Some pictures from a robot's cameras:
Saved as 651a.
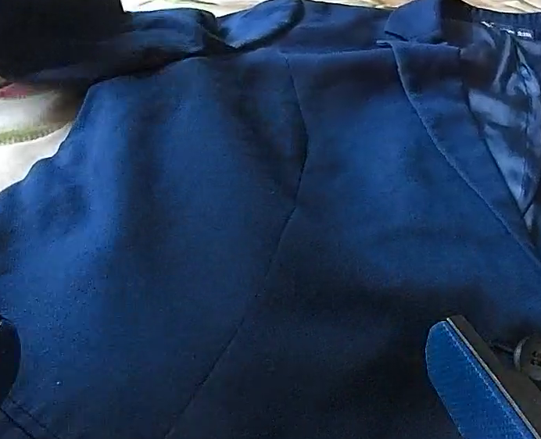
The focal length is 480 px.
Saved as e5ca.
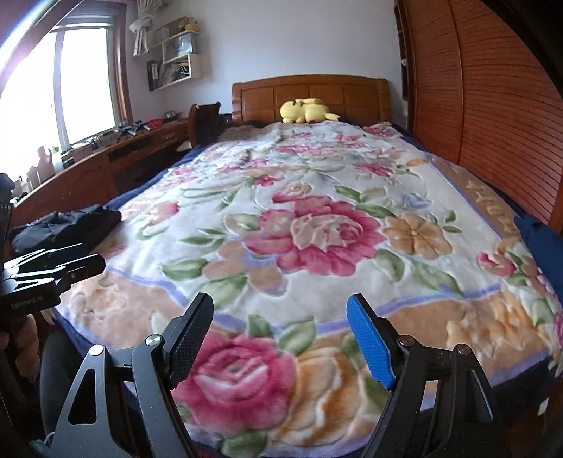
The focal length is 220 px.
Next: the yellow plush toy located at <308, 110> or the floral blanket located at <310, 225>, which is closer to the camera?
It looks like the floral blanket is nearer.
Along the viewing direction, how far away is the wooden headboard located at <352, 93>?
Close to 1511 mm.
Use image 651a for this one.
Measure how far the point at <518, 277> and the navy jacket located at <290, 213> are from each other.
Close to 107 mm.
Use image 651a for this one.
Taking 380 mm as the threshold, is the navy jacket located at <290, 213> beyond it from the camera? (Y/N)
N
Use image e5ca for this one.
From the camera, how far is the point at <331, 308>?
Maybe 283 mm.
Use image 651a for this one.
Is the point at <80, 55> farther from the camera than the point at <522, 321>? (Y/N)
Y
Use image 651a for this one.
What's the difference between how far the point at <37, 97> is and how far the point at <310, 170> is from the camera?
It's 73 mm farther away.
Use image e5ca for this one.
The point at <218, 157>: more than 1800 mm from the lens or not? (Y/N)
N
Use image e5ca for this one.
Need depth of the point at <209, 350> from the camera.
Estimated at 239 mm.
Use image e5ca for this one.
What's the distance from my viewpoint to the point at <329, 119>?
The point at <329, 119> sits about 1495 mm away.
